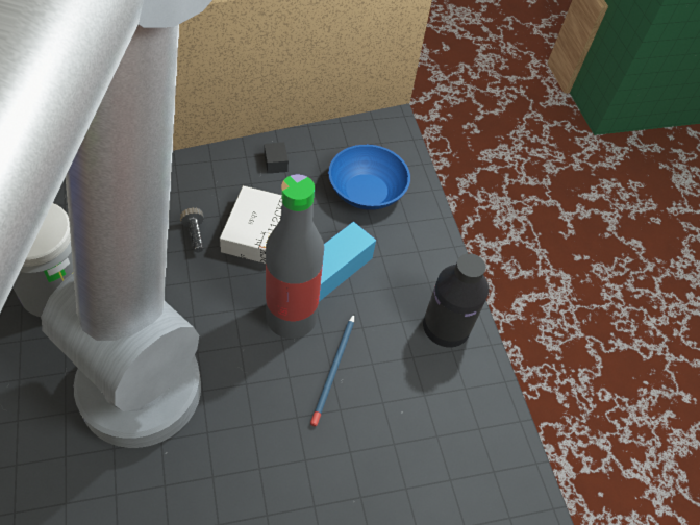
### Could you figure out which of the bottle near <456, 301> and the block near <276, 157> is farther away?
the block

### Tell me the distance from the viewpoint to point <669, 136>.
216.7 centimeters

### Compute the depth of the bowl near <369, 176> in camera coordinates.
97.1 centimeters

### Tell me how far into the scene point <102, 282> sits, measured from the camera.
55.6 centimeters

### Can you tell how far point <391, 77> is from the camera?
101.0 centimeters

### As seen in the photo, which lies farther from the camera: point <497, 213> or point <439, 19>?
point <439, 19>

